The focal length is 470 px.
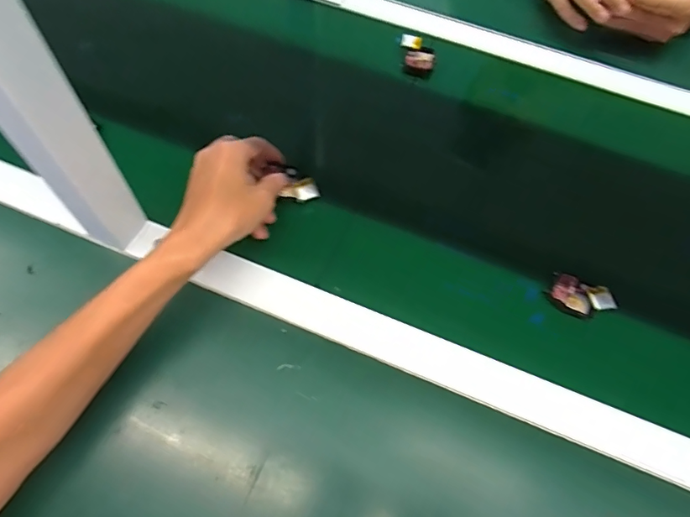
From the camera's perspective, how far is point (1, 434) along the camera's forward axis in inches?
12.01

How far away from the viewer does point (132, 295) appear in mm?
350

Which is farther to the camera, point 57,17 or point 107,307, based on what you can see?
point 57,17

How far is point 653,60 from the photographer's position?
70.2 centimetres

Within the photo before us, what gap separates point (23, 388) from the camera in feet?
1.044

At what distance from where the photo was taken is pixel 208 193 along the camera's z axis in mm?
389

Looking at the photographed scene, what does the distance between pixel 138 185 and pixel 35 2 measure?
0.960 ft

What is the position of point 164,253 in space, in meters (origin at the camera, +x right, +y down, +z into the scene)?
(-0.139, -0.004, 0.361)

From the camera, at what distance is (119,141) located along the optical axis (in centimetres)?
58.0

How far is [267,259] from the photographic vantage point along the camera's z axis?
44.1cm

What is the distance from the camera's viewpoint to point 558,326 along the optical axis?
0.441 metres

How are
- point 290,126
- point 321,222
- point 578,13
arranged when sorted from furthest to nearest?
point 290,126 > point 578,13 > point 321,222

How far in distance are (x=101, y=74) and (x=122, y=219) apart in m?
0.403

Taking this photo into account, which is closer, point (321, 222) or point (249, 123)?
point (321, 222)

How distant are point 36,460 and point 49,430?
0.024 meters

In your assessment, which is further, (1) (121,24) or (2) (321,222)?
(1) (121,24)

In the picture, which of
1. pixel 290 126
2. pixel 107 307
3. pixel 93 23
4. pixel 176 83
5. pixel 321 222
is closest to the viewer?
pixel 107 307

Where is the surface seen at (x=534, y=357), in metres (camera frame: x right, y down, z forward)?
(0.177, 0.092, 0.439)

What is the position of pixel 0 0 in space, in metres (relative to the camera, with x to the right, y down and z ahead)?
(-0.193, -0.144, 0.263)

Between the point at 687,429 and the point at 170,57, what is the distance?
78.9cm

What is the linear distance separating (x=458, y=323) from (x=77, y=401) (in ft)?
1.093

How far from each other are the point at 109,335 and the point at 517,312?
0.356 metres

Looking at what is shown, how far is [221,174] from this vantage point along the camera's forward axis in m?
0.395
